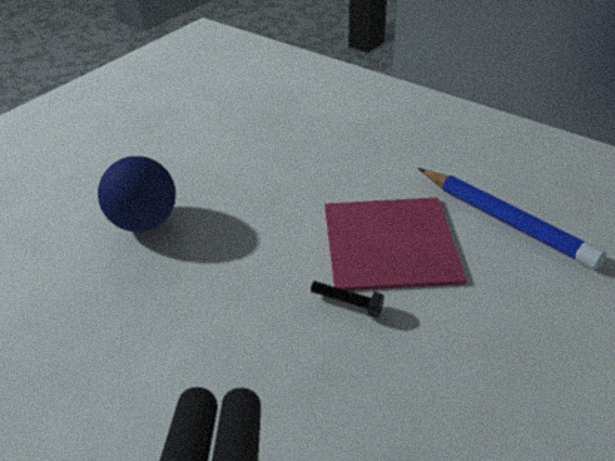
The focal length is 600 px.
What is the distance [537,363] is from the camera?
25.0 cm

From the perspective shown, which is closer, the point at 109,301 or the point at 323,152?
the point at 109,301

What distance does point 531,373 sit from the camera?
24.7cm

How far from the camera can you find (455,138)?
1.224 feet

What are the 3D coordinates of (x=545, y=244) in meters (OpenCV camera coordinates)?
(0.118, 0.007, 0.302)

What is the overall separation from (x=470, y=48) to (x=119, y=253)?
0.622 metres

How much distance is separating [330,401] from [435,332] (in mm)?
57

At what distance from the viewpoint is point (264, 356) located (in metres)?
0.256

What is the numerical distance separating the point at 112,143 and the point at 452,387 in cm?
25.9

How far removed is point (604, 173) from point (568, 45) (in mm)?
429

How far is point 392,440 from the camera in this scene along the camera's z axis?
8.92 inches

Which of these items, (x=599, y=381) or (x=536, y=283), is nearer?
(x=599, y=381)

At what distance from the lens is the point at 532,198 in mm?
328

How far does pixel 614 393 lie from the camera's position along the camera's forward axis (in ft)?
0.786

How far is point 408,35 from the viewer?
32.65 inches

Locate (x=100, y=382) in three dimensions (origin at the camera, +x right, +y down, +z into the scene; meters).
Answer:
(-0.086, 0.064, 0.248)
